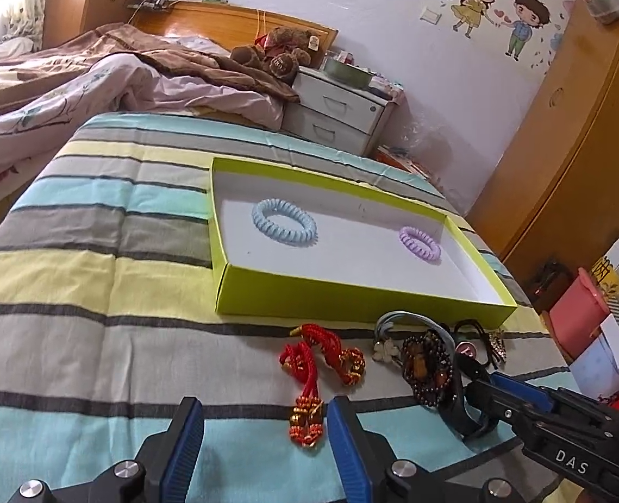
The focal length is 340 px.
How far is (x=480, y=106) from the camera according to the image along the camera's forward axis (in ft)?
4.884

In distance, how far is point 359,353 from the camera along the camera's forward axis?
190 mm

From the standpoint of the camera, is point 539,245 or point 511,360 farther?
point 539,245

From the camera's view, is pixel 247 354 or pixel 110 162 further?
pixel 110 162

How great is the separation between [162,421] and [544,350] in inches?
15.94

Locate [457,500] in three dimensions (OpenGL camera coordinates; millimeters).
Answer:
(41, -60, -62)

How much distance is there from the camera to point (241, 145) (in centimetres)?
40.9

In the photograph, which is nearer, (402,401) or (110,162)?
(402,401)

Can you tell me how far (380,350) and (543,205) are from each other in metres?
1.018

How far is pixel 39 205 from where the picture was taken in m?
0.190

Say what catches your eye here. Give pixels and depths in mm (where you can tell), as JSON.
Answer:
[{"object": "dark bead bracelet", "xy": [427, 370]}, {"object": "white nightstand", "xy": [337, 107], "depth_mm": 1319}, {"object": "red cord charm", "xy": [310, 368]}, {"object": "lime-green tray", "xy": [359, 308], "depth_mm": 206}, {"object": "blue coil hair tie", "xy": [284, 222]}]

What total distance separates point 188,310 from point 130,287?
1.46 inches

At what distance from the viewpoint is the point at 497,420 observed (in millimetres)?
175

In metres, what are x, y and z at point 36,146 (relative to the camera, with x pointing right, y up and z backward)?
(-0.493, 0.233, -0.452)

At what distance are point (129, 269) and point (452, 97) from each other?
181.1 cm

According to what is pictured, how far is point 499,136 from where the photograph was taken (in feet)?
4.969

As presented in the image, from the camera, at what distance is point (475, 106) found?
1.500 metres

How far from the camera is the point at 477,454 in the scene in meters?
0.165
